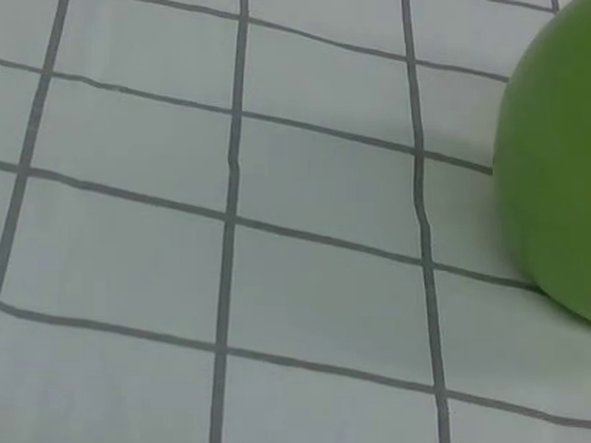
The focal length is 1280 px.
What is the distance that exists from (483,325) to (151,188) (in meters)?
0.082

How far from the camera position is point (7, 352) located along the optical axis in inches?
9.88

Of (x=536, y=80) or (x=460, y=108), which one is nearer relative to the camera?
(x=536, y=80)

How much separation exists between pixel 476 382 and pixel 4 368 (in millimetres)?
101

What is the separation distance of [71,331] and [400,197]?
96 millimetres

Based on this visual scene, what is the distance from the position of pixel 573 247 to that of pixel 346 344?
0.172 ft

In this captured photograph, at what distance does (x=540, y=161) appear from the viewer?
279 mm

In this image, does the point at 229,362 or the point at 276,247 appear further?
the point at 276,247

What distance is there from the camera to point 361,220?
0.307 meters

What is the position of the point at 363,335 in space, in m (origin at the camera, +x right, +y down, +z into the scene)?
(0.015, 0.025, 0.280)

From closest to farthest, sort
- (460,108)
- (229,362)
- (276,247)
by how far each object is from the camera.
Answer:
1. (229,362)
2. (276,247)
3. (460,108)

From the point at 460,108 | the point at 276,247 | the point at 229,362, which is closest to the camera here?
the point at 229,362

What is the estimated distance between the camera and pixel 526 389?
28.0 cm

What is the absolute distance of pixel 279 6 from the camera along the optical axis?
36.4cm

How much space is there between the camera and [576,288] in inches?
11.34

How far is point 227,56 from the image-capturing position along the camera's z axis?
34.1 cm

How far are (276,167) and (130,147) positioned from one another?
0.036 meters

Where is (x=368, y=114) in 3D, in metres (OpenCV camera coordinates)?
(0.019, -0.028, 0.338)

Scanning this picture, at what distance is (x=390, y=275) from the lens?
0.295 meters

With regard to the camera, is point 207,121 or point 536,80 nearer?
point 536,80

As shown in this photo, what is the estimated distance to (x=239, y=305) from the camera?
276mm

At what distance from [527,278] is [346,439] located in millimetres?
72

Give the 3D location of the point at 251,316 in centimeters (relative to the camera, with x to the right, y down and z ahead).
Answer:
(-0.9, 2.0, 27.5)
